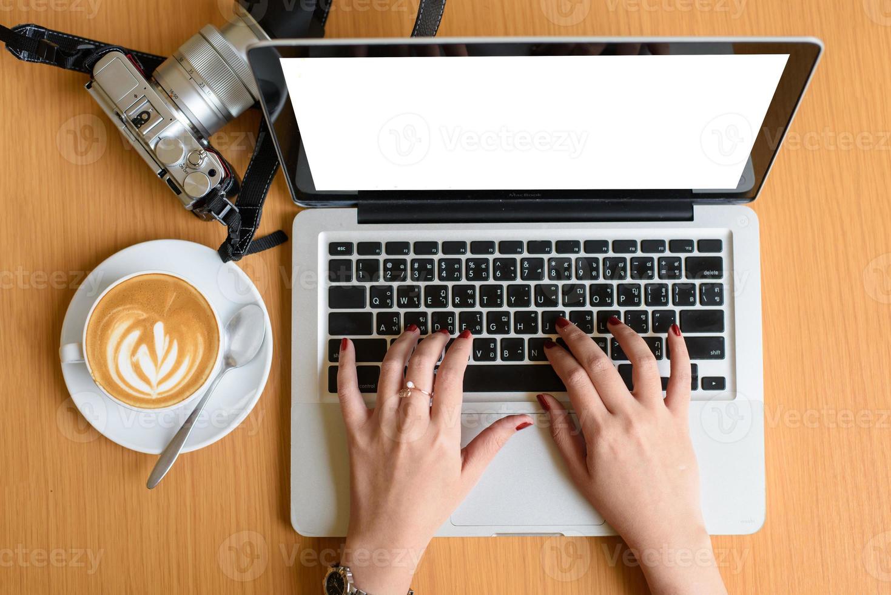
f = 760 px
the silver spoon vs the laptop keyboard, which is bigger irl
laptop keyboard
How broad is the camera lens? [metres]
0.064
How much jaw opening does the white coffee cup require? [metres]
0.090
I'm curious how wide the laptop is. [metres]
0.320
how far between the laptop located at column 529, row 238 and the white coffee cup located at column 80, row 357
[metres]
0.311
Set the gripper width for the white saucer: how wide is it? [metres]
0.148
